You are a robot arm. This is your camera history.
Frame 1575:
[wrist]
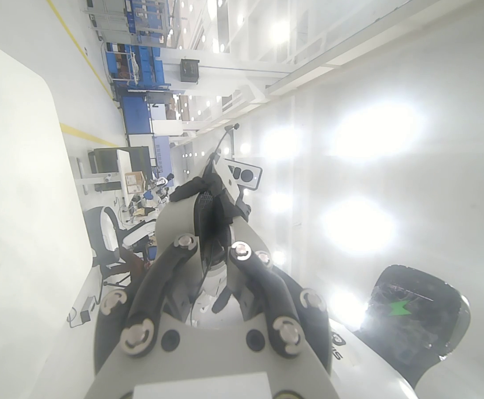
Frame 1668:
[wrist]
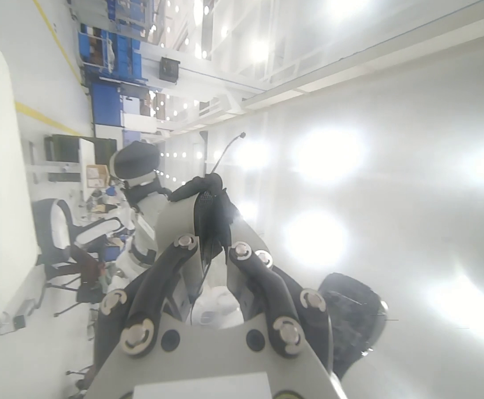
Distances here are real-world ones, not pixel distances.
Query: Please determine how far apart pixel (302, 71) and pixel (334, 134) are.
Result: 1.65 m
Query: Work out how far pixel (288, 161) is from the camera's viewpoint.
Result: 5.00 m
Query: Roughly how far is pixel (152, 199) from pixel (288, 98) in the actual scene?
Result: 5.61 m
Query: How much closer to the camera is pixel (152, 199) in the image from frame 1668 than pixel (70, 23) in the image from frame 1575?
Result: 2.44 m
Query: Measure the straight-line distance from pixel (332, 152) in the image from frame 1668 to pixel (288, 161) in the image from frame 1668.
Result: 0.97 m
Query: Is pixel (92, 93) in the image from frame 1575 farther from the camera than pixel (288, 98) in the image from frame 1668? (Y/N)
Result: N
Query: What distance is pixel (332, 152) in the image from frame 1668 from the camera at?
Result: 4.34 m
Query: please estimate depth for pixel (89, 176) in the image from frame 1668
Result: 1.80 m
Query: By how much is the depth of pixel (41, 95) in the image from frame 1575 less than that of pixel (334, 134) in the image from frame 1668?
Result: 3.87 m
